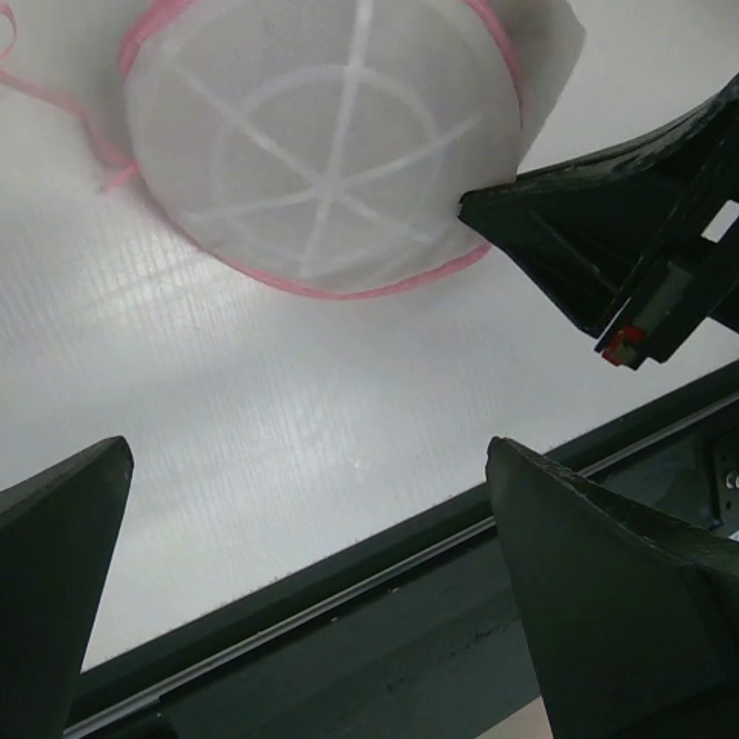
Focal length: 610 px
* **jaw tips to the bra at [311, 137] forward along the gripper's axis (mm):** 141
